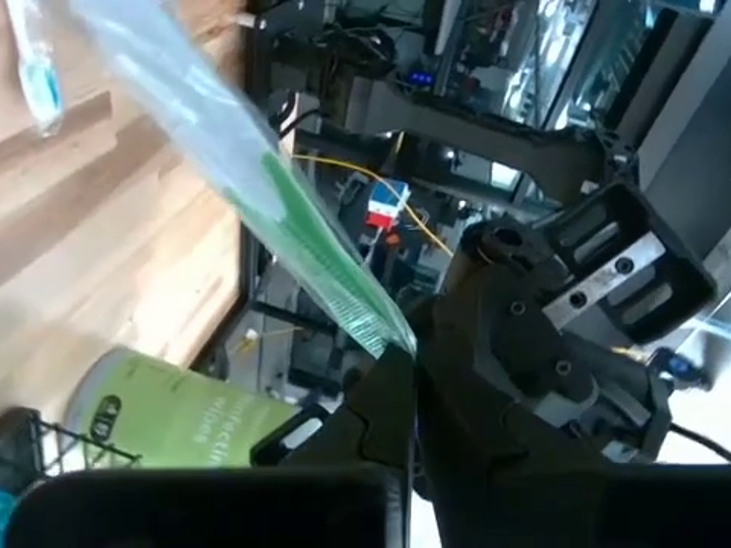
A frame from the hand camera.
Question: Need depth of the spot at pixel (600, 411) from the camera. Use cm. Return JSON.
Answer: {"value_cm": 25.0}

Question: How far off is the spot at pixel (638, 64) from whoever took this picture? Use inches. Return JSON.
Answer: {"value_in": 135.9}

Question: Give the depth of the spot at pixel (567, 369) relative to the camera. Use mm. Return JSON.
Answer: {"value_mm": 166}

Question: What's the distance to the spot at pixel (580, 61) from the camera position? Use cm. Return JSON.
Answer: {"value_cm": 382.5}

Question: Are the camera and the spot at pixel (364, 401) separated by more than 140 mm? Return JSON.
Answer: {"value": false}

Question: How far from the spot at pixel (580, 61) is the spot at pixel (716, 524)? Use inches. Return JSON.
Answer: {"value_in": 176.1}

